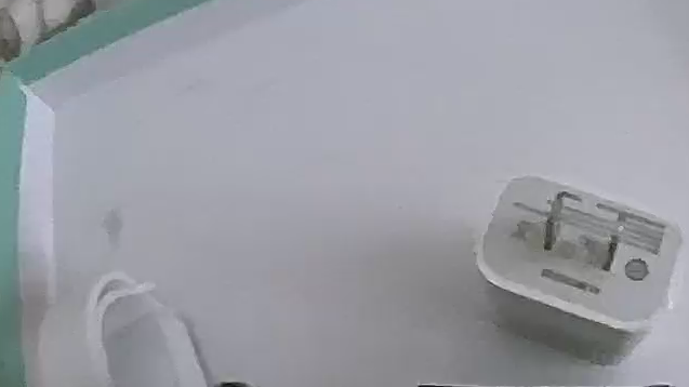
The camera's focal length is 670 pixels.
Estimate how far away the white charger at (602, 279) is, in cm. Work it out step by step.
Physical size ≈ 4.0 cm
Edge pixels: (483, 236), (669, 304)
Apparent size = √((669 − 483)² + (304 − 236)²) = 198 px
Distance = focal length × physical size / apparent size = 670 × 4.0 / 198 = 13.5 cm
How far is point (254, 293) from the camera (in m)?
0.185
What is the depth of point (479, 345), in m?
0.170
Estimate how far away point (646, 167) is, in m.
0.181
